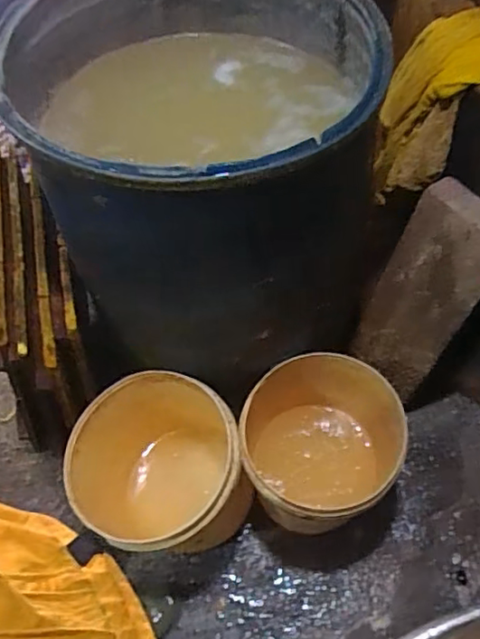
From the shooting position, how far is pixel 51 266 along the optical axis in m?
1.098

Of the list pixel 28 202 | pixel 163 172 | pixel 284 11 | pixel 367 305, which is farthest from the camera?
pixel 367 305

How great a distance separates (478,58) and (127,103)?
24.65 inches

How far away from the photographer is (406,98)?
3.411 ft

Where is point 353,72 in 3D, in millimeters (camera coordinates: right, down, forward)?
(207, -445, 1011)

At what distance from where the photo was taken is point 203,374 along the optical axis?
1.140 m

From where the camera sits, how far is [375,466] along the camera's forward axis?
130.3cm

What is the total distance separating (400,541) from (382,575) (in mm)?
87

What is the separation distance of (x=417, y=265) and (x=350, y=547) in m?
0.697

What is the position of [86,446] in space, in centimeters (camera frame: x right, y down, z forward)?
(-29.0, 24.5, 114.5)

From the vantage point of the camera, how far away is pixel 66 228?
1.063 m

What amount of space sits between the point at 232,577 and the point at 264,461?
270 millimetres

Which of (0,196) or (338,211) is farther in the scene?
(338,211)

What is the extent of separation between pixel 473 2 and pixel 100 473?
3.909ft

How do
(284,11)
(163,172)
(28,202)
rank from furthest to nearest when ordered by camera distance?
(28,202), (284,11), (163,172)

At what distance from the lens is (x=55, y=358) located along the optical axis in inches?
40.78

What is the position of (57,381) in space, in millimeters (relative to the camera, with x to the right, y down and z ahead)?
(-331, 115, 1100)

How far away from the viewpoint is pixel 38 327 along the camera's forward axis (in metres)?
1.068

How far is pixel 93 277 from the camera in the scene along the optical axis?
3.607 feet

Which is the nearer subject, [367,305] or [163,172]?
[163,172]

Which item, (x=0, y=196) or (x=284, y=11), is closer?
(x=284, y=11)

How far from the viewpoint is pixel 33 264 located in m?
1.121

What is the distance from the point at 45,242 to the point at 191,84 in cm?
40.7
